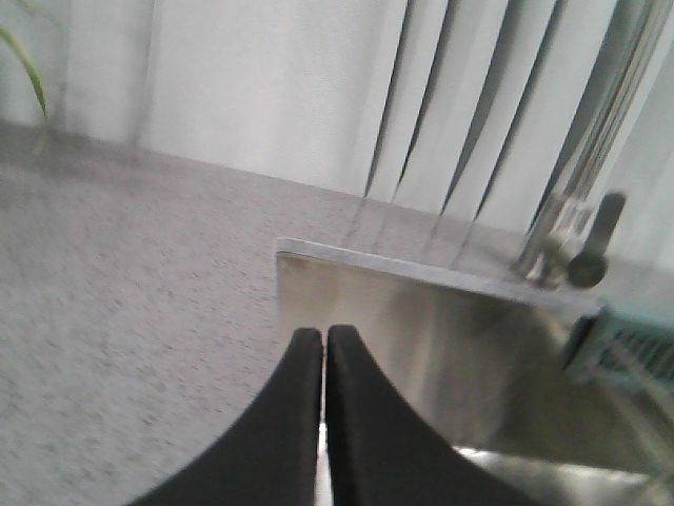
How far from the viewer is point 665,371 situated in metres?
0.592

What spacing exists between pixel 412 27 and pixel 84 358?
1.599 ft

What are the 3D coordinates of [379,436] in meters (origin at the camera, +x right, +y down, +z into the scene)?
(0.008, 0.029, 0.074)

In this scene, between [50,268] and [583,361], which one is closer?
[50,268]

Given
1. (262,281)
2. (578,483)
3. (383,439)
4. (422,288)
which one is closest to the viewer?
(383,439)

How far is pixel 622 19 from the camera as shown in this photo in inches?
23.31

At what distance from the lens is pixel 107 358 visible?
0.894ft

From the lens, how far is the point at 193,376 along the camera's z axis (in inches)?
10.96

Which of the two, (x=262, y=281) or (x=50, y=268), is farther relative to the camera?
(x=262, y=281)

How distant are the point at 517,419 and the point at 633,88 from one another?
36.5cm

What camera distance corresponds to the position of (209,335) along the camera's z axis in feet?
1.030

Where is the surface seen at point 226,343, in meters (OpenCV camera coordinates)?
(-0.057, 0.068, 0.312)

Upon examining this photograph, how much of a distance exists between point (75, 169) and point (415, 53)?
383mm

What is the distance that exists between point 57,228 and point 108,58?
260mm

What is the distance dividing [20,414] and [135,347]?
0.068 meters

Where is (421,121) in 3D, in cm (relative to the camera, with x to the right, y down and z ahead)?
(12.0, -13.2, 63.5)

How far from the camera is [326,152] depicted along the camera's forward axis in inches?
25.05

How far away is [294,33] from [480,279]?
1.090 ft

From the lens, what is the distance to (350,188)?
0.657 m

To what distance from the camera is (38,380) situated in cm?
24.7

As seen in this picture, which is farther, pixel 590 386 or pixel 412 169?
pixel 412 169

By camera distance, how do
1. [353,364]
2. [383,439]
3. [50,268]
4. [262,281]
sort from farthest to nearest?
[262,281] > [50,268] > [353,364] > [383,439]

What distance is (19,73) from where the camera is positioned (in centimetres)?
57.2
